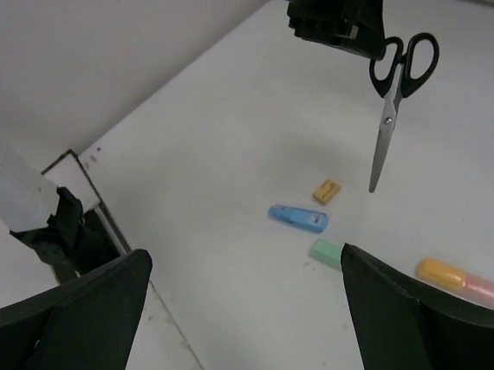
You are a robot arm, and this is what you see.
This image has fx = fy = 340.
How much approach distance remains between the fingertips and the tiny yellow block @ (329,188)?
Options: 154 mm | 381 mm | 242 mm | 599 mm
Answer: 242 mm
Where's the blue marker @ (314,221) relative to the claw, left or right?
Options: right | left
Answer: right
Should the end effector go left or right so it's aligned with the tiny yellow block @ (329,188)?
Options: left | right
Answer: right
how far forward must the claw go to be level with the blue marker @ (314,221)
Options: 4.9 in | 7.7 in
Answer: 7.7 in
